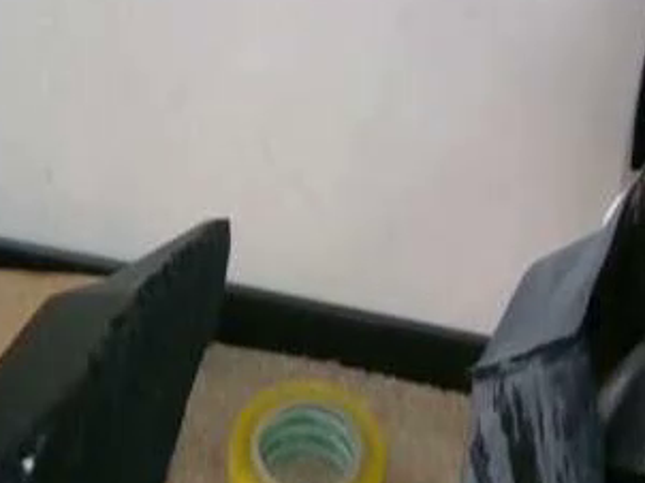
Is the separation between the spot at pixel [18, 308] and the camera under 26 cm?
no
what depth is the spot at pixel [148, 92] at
62.3 cm
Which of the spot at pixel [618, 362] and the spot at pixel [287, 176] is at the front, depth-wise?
the spot at pixel [618, 362]
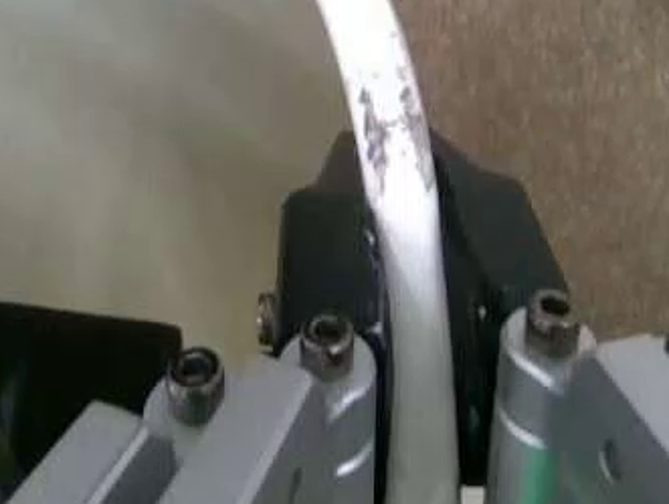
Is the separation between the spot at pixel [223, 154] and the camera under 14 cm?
no
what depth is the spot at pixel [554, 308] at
9.5 cm
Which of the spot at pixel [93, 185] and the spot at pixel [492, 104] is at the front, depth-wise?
the spot at pixel [93, 185]
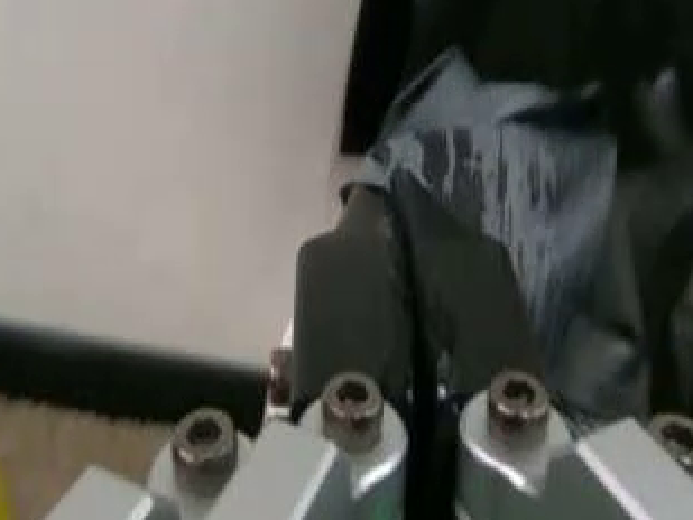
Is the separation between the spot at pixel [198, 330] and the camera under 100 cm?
yes
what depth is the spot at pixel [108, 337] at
53.9 cm
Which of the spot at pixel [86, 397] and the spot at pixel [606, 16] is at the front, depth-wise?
the spot at pixel [606, 16]
